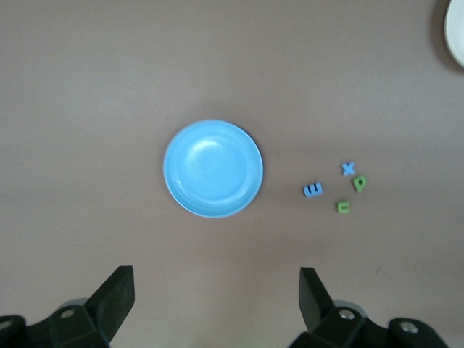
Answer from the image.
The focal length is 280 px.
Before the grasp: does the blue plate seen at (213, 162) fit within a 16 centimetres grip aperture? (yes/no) no
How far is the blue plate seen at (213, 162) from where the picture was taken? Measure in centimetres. 58.8
